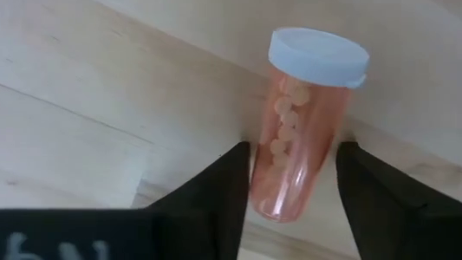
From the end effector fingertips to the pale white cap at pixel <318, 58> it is 5 cm.
